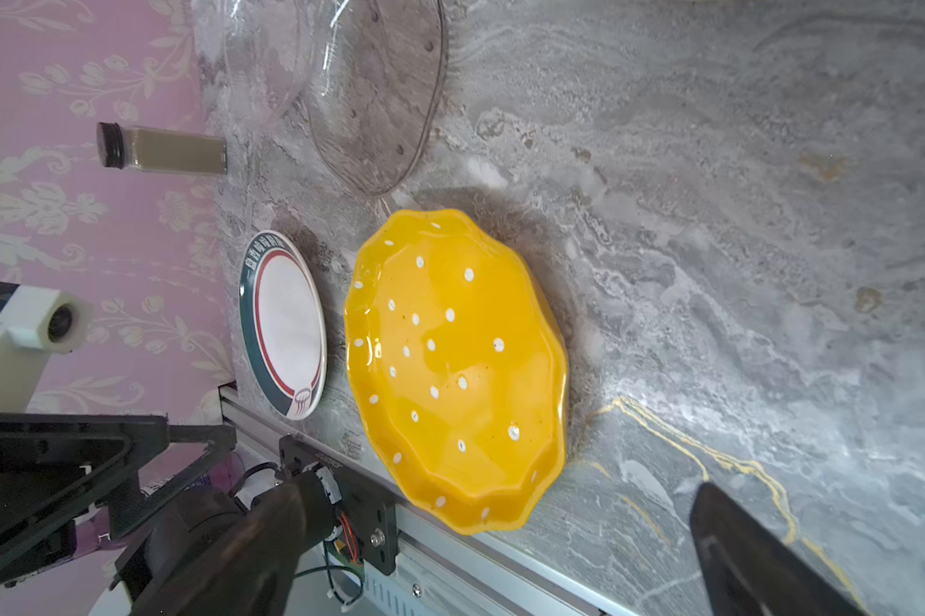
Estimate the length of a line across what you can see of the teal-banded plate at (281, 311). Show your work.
Actual size ≈ 18.2 cm
Edge pixels: (265, 230), (299, 419)
Size in pixels = √((299 − 265)² + (419 − 230)²) = 192 px
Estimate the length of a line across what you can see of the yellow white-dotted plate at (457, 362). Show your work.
Actual size ≈ 19.1 cm
Edge pixels: (448, 210), (467, 533)
Size in pixels = √((467 − 448)² + (533 − 210)²) = 324 px
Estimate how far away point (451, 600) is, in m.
0.303
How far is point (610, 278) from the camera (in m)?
0.200
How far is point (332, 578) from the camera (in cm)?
42.0
